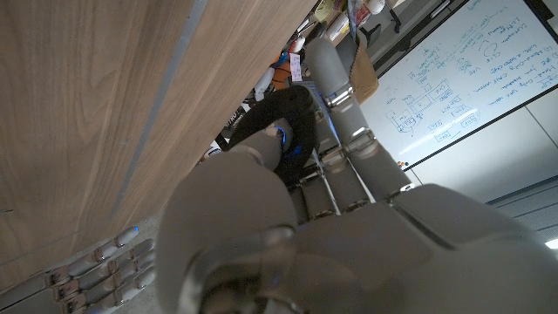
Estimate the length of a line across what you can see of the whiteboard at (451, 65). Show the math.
Actual size ≈ 76.5 cm
Endpoints: (433, 32), (485, 124)
Apparent size = √((485 − 433)² + (124 − 32)²) = 106 px
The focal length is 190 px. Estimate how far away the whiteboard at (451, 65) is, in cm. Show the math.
Distance from the camera = focal length × actual size ÷ apparent size = 190 × 76.5 ÷ 106 = 137.1 cm
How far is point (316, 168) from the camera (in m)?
0.121
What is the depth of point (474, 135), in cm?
173.7
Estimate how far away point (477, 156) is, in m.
1.765
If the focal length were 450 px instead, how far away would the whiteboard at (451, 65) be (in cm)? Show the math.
Distance from the camera = focal length × actual size ÷ apparent size = 450 × 76.5 ÷ 106 = 324.8 cm
